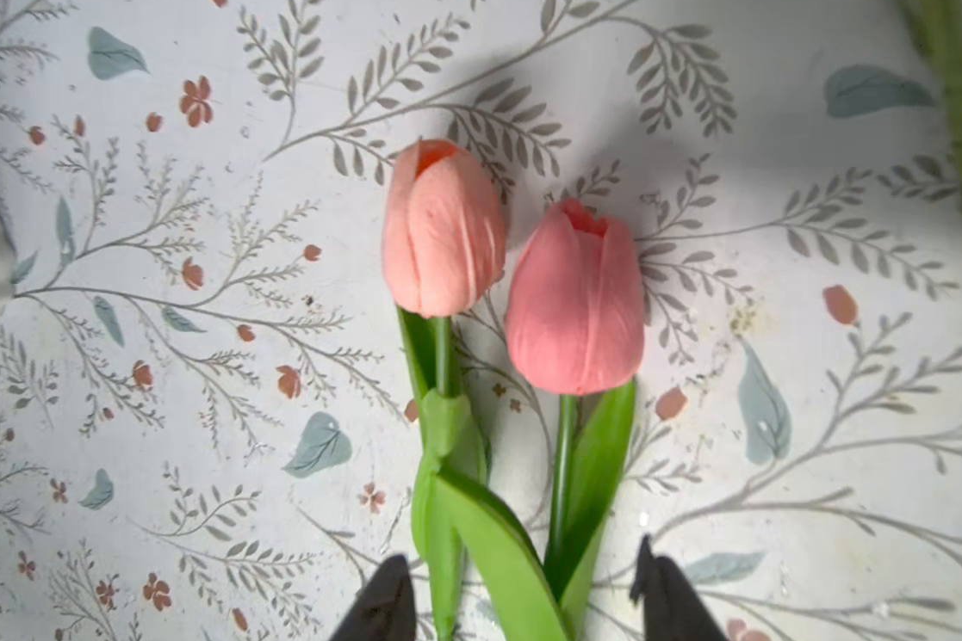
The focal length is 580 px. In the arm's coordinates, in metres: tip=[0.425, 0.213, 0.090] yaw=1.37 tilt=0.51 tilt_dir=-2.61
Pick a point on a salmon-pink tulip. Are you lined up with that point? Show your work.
Salmon-pink tulip: pixel (574, 297)
Spot straight below the gripper: (626, 432)
Gap right in the picture ~ -0.006 m
Gap up in the picture ~ 0.040 m
Picture right, in the arm's axes = (cos(yaw), sin(yaw)) = (cos(1.37), sin(1.37)) = (0.199, 0.980)
Picture up, in the arm's axes = (-sin(yaw), cos(yaw)) = (-0.980, 0.199)
Move = gap right * picture right + gap up * picture up = -0.006 * (0.199, 0.980) + 0.040 * (-0.980, 0.199) = (-0.040, 0.002) m
Goal = tip + move = (0.425, 0.213) + (-0.040, 0.002) = (0.385, 0.215) m
Length of the move = sqrt((-0.040)**2 + 0.002**2) = 0.040 m
Lined up (within 0.02 m)? 0.040 >= 0.02, so no
